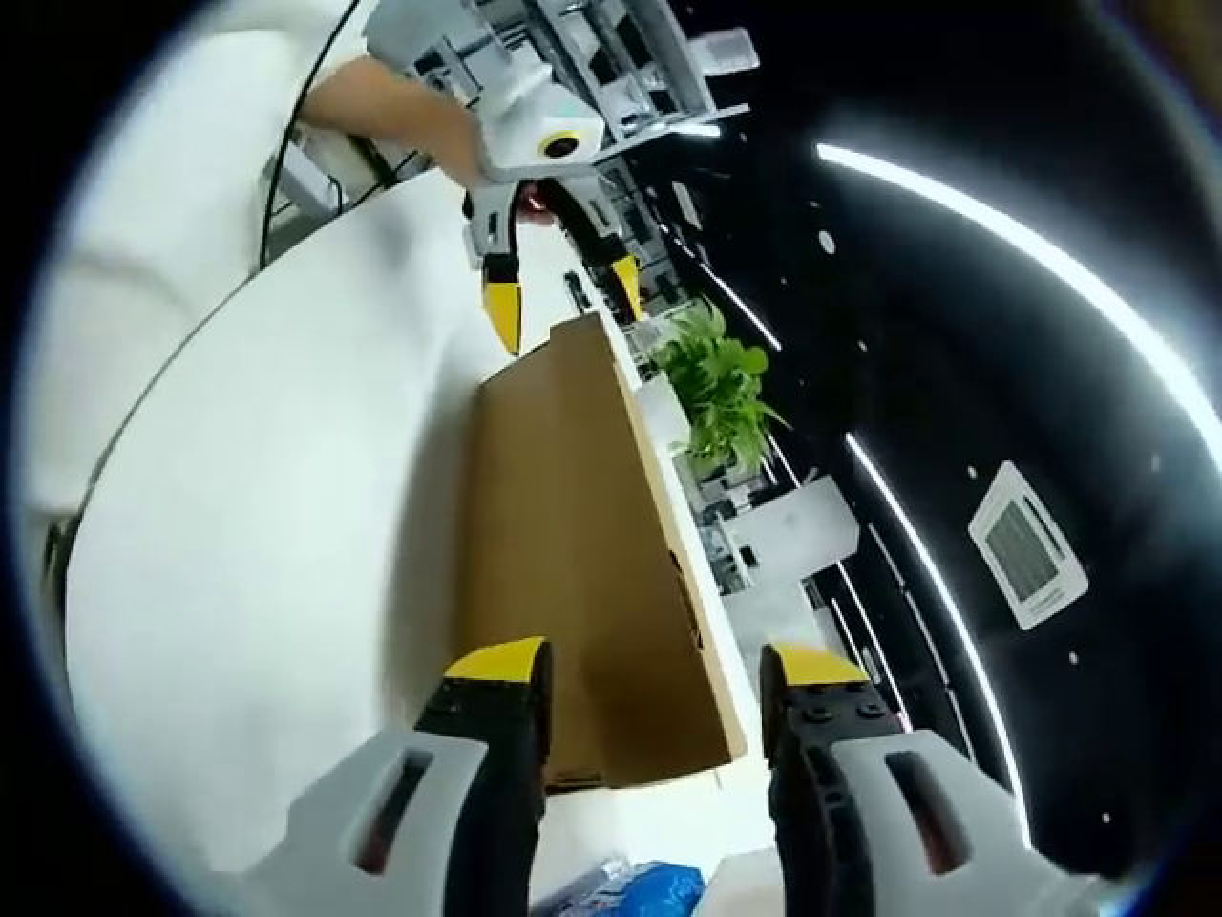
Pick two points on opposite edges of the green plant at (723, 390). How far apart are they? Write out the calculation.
Actual span ≈ 38.6 cm
Edges: (692, 309), (753, 469)
Span in the image = sqrt((753 - 692)^2 + (469 - 309)^2) = 171 px
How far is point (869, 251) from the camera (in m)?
2.363
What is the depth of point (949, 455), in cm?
245.8
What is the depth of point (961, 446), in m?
2.270
